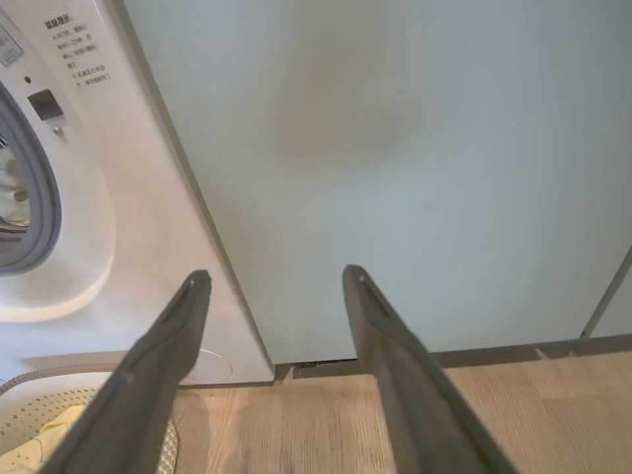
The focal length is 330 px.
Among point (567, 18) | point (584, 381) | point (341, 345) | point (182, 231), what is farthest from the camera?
point (584, 381)

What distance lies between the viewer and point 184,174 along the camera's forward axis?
0.279m

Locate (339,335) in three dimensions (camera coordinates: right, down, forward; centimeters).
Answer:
(3.0, 13.2, 43.2)

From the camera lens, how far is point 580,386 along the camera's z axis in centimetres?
48.4

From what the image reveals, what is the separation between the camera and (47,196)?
0.303 metres

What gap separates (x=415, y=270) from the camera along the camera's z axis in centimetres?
36.0

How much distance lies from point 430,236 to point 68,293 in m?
0.459

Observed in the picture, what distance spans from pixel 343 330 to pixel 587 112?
324 mm

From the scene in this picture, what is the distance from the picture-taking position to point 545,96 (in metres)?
0.252

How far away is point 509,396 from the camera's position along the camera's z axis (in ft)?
1.598

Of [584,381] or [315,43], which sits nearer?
[315,43]

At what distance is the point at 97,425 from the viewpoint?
5.4 centimetres

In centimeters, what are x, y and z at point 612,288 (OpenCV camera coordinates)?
(33.6, 5.8, 38.8)

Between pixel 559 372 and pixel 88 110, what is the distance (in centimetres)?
67.9

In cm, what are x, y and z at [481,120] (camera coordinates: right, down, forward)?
(12.8, -9.0, 26.1)

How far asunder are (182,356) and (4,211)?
563 millimetres

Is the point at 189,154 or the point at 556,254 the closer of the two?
the point at 189,154

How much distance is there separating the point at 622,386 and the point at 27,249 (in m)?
0.818

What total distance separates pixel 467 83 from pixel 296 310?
28.8 centimetres

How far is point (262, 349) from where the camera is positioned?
1.514 feet

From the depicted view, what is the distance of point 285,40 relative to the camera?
21.8 cm

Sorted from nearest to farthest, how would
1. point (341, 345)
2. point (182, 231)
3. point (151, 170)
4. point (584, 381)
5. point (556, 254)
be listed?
point (151, 170)
point (182, 231)
point (556, 254)
point (341, 345)
point (584, 381)

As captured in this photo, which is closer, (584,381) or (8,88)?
(8,88)
